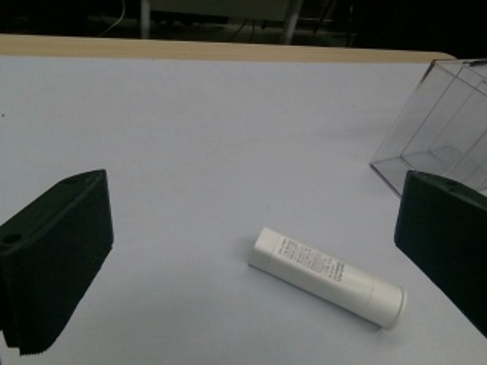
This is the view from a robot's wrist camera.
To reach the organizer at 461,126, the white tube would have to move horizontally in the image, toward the right.
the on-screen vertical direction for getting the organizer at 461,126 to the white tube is down
